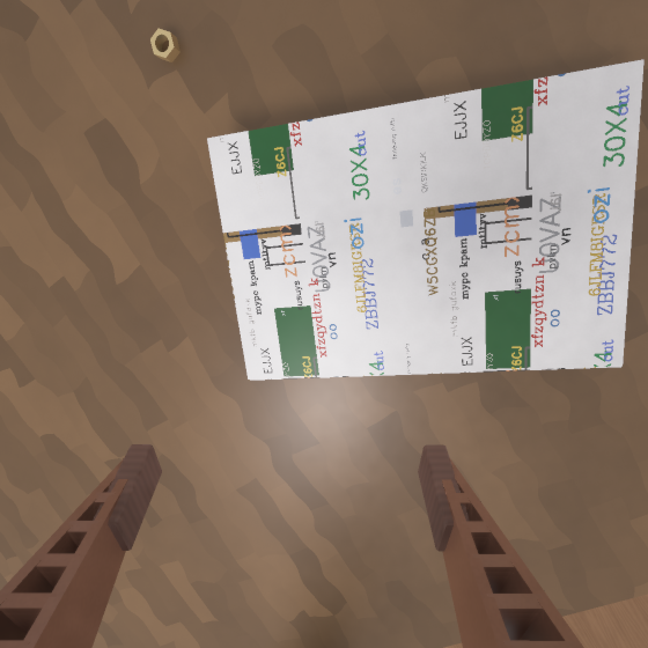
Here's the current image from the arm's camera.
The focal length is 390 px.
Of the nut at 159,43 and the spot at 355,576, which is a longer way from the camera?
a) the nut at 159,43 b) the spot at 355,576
b)
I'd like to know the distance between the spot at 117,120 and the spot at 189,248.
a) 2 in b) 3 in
b)
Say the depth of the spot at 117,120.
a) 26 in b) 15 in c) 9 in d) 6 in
c)
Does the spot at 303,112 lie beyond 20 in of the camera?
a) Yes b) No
b)
